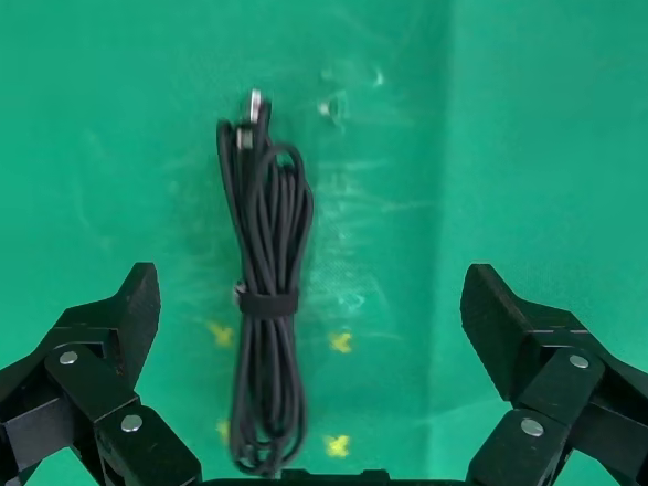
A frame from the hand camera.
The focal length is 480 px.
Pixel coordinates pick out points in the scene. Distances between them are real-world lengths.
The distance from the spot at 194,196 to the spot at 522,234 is 16 centimetres.
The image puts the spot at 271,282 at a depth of 23 centimetres.
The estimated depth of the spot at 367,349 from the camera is 26 centimetres.
